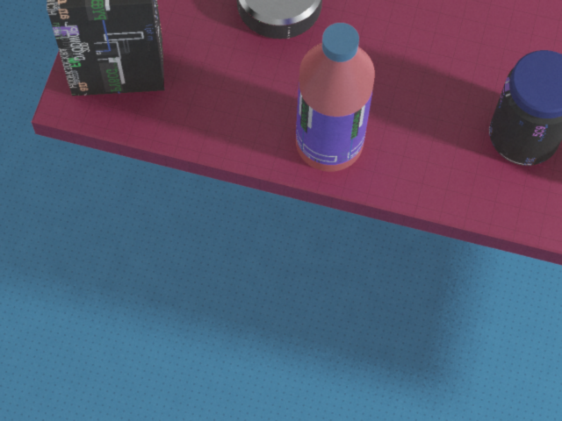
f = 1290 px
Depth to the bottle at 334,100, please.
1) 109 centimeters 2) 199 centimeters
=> 1
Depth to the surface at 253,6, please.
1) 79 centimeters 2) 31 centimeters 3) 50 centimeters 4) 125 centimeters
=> 4
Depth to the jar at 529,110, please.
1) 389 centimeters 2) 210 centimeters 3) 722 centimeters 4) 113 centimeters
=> 4
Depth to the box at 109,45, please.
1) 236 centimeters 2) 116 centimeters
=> 2
